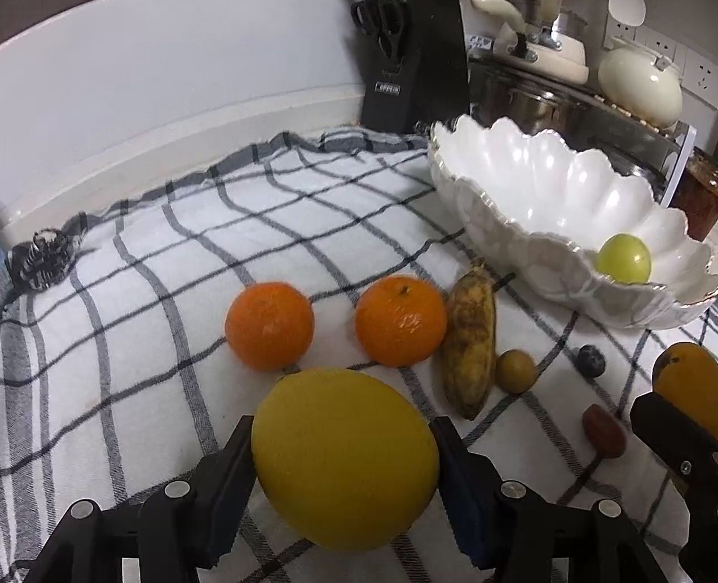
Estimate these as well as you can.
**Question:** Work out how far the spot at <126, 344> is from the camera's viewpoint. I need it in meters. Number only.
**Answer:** 0.18

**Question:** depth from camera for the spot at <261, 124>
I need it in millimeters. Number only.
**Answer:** 402

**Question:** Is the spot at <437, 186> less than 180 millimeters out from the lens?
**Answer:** no

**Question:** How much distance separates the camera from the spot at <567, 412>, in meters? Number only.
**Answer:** 0.16

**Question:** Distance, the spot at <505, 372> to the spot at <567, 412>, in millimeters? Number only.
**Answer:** 48

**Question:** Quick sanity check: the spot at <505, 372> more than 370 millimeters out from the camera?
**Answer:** no

